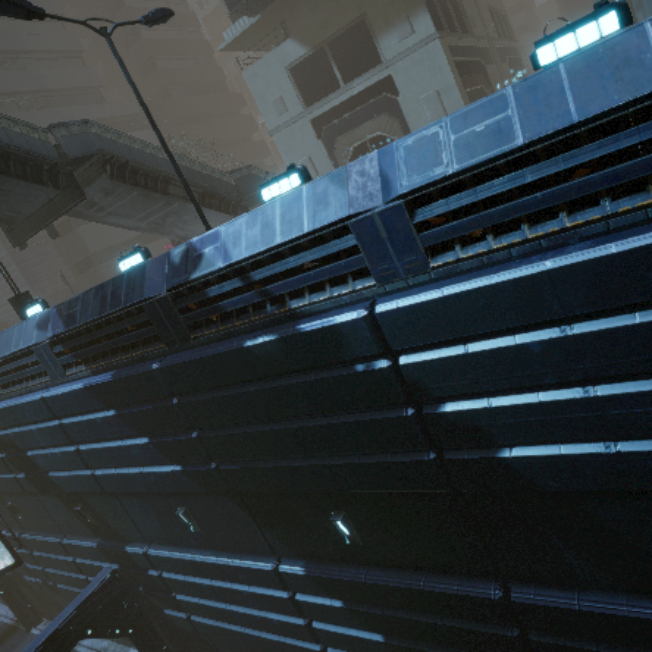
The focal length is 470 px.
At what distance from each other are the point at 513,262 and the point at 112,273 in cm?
3532

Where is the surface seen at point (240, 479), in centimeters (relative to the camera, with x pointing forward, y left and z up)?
(1162, 194, -348)

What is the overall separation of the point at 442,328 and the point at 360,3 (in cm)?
2311

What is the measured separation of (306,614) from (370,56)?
24.7 m

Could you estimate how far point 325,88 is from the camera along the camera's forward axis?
26.1m

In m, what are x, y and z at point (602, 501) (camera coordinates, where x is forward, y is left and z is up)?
(7.15, -4.22, -2.63)

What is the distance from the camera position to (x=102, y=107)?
3761 cm

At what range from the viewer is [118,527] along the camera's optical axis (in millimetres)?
17350

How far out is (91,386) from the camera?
43.1ft

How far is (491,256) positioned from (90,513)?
17273 mm

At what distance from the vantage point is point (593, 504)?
23.8 feet

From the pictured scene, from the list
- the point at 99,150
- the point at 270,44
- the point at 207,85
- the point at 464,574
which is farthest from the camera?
the point at 207,85

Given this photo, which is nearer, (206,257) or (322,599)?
(206,257)

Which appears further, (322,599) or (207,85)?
(207,85)

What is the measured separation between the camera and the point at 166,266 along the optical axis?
11152 mm

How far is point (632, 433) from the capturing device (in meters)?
6.15

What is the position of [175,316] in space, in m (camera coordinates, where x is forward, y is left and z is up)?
(10.66, 3.25, 0.28)

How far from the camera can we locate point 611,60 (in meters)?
4.92

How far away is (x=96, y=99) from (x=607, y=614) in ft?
149

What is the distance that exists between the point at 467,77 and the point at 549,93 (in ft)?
73.1

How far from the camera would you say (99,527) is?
18238mm

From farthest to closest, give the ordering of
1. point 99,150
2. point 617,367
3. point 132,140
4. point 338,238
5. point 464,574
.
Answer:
point 132,140, point 99,150, point 464,574, point 338,238, point 617,367

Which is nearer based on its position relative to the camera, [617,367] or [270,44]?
[617,367]
